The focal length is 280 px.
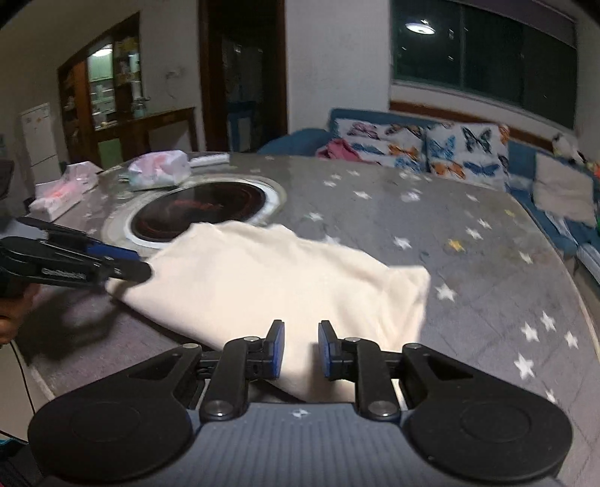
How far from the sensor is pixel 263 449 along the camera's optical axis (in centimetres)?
4.3

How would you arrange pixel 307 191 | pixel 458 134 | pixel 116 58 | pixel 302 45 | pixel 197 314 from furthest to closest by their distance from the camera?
1. pixel 116 58
2. pixel 302 45
3. pixel 458 134
4. pixel 307 191
5. pixel 197 314

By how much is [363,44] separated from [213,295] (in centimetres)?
210.4

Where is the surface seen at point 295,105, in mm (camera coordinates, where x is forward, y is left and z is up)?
(1936, 33, 1205)

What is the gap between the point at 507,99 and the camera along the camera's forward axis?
175.8 cm

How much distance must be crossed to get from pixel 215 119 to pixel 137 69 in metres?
1.473

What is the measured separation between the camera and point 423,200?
44.1cm

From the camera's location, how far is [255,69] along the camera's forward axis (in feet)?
11.258

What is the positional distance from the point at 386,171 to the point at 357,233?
30.7cm

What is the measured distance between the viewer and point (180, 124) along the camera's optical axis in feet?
7.422

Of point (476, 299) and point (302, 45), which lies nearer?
point (476, 299)

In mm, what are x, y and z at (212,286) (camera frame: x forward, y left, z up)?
(224, 72, -21)

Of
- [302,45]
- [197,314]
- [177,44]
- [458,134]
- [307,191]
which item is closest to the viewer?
[197,314]

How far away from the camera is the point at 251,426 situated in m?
0.050

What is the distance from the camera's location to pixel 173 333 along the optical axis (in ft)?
0.694

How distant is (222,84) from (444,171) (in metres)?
2.104

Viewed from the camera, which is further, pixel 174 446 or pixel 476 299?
pixel 476 299

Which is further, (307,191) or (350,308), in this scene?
(307,191)

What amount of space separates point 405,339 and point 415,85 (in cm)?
249.4

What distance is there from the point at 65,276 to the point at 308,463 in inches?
7.88

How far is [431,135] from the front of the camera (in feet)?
5.059

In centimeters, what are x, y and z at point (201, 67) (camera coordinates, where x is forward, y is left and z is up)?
(195.1, 88.0, 172.3)

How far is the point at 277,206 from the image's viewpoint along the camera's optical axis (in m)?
0.419
